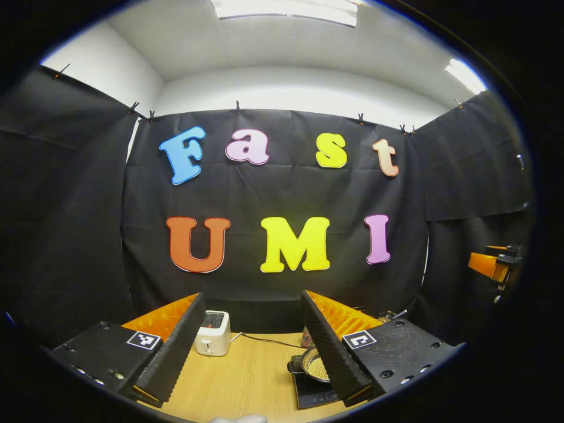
depth of the point at (264, 195) (m): 0.866
depth of the point at (395, 203) (m): 0.991
depth of the point at (216, 229) (m): 0.811
depth of the point at (301, 232) (m): 0.882
depth of the point at (145, 178) (m): 0.763
